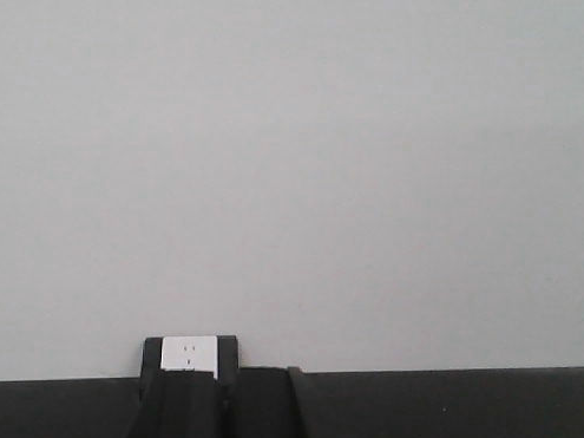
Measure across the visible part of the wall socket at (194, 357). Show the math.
True size ≈ 8.4 cm
Edge pixels: (162, 357), (217, 357)
Size in pixels = 217 − 162 = 55 px
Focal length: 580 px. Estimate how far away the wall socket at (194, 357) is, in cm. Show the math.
Distance from the camera = focal length × true size / size in pixels = 580 × 8.4 / 55 = 88.6 cm
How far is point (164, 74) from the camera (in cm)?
83.1
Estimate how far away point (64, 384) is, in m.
0.92
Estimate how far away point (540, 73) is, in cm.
82.0
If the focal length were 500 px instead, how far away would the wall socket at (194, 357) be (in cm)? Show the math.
Distance from the camera = focal length × true size / size in pixels = 500 × 8.4 / 55 = 76.4 cm
